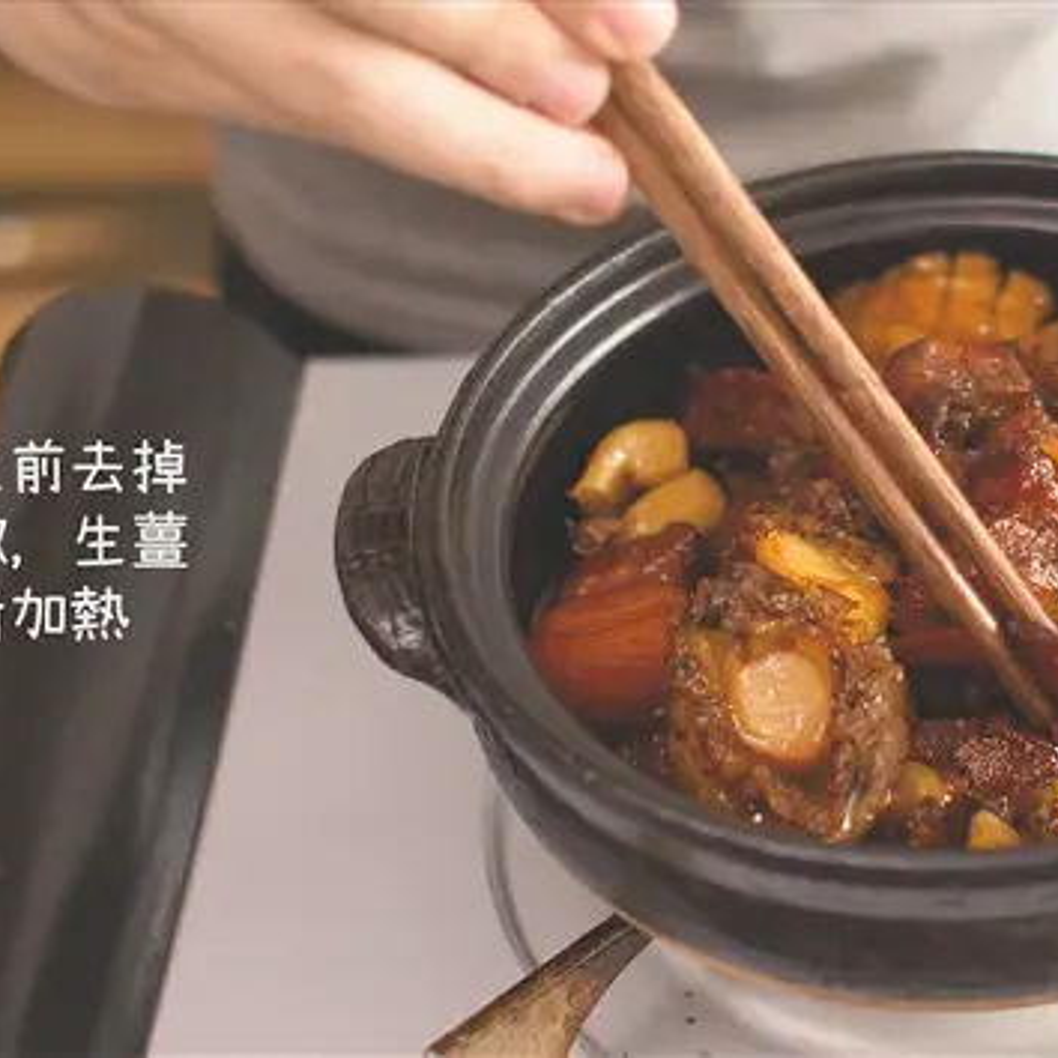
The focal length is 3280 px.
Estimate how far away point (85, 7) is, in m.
0.755
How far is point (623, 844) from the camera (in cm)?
65.0
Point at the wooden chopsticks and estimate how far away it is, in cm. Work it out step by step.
Position in the image: (820, 363)
Edge pixels: (617, 70), (1053, 727)
Size in pixels = sqrt((1053 - 617)^2 + (727 - 70)^2) = 789 px
Real size: about 16.6 cm
Depth = focal length * real size / size in pixels = 3280 * 16.6 / 789 = 69.0 cm
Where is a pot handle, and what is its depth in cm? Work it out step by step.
Position in the image: (390, 563)
Edge pixels: (375, 452), (404, 673)
Size in pixels = sqrt((404 - 375)^2 + (673 - 452)^2) = 223 px
Real size: about 4.8 cm
Depth = focal length * real size / size in pixels = 3280 * 4.8 / 223 = 70.6 cm
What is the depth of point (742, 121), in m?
0.937
